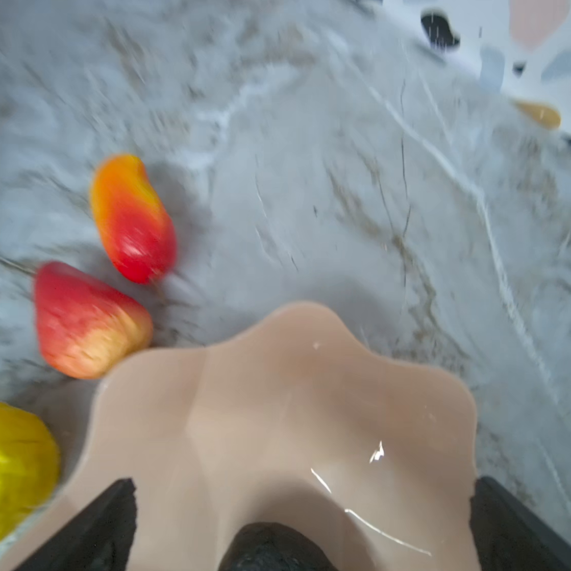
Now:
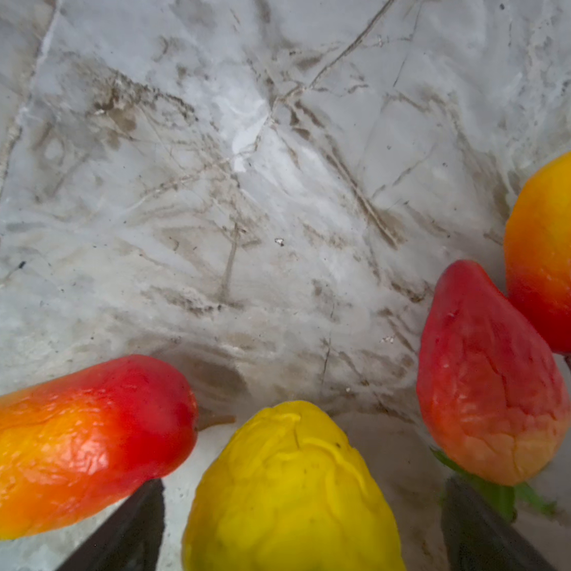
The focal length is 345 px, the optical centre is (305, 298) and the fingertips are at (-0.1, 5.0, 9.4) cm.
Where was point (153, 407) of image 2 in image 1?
out of view
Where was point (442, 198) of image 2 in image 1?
[63, 230]
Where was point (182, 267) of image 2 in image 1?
out of view
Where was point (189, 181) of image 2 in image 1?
out of view
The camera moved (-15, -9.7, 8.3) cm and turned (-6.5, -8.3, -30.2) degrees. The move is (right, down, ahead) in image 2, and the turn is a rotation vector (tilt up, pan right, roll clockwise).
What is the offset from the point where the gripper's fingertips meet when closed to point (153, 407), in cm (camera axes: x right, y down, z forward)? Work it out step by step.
In image 1: out of view, so can't triangulate
Depth ≈ 11.2 cm
Right of the camera ≈ -4.9 cm
Down from the camera ≈ 3.3 cm
Offset = (right, down, depth) - fingertips = (-4.9, 3.3, 11.2) - (-0.1, 5.0, 9.4) = (-4.8, -1.7, 1.8) cm
Would the fingertips close on that exact spot? no
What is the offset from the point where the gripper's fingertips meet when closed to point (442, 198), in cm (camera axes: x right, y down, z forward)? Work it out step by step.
In image 1: (63, 230)
Lens distortion: small
Corrected for the turn = (63, 230) rotated by (6.5, 8.3, 30.2) degrees = (193, 99)
Parallax in x = 193 - 442 = -249 px
Pixels from centre = 193 - 305 = -112 px
Depth = (focal length * move right - pixels from centre * move ahead) / parallax = (345 * (-15) - (-112) * 8.3) / (-249) = (-5175 - (-929.6)) / (-249) = -4245.4 / (-249) = 17.0 cm
Right of the camera ≈ 6.8 cm
Down from the camera ≈ -4.7 cm
Offset = (right, down, depth) - fingertips = (6.8, -4.7, 17.0) - (-0.1, 5.0, 9.4) = (6.9, -9.7, 7.6) cm
Would the fingertips close on that exact spot? no
